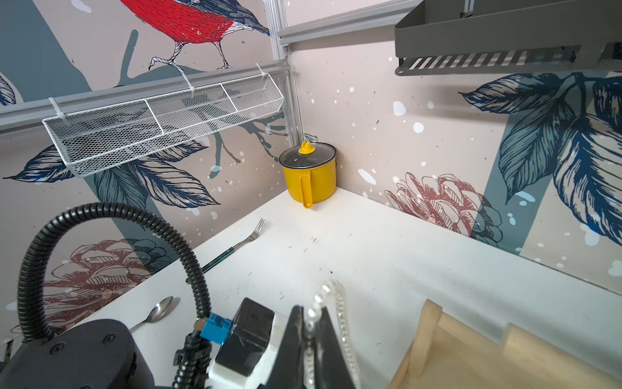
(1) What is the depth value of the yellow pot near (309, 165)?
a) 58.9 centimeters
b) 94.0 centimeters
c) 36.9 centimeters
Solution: a)
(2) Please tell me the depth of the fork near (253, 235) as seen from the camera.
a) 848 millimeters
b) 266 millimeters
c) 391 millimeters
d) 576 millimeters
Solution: d)
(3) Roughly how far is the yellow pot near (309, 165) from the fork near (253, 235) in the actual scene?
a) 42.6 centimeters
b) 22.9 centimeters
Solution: b)
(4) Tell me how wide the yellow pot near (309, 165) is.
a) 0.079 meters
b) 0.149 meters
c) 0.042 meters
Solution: b)
